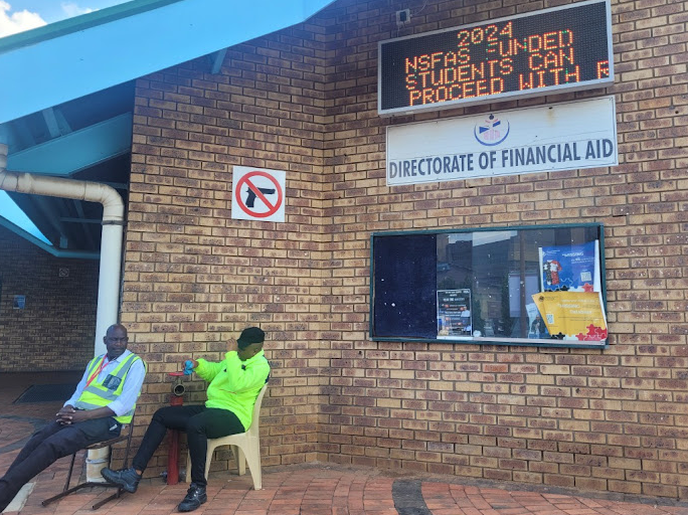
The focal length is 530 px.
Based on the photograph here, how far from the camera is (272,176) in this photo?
529 centimetres

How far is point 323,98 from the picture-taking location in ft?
18.3

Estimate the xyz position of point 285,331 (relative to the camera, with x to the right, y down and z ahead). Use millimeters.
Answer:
(-572, 717, 5205)

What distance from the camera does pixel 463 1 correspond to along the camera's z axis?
502 centimetres

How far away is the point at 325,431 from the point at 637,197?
3500 millimetres

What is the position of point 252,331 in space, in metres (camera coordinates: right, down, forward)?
(-0.75, 0.61, 4.41)

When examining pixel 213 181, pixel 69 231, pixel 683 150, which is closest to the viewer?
pixel 683 150

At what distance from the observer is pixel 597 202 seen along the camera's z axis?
4.50 metres

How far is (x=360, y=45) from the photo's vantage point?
544cm

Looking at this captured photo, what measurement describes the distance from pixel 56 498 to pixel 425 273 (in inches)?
138

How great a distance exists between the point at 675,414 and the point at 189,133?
4.82 m

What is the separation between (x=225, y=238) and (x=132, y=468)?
82.5 inches

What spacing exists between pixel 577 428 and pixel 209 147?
4.12 meters

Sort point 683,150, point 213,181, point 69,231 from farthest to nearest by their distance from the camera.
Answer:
point 69,231, point 213,181, point 683,150

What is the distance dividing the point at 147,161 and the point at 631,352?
4.50 metres

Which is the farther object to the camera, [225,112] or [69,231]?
[69,231]

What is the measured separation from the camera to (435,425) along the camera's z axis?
4.85 meters

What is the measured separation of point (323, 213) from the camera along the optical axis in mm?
5445

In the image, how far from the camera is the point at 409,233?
510cm

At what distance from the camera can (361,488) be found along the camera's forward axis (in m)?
4.40

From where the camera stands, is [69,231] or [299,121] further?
[69,231]

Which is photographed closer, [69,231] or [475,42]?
[475,42]

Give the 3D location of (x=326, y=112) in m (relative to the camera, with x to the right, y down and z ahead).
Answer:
(-0.18, -1.52, 5.56)
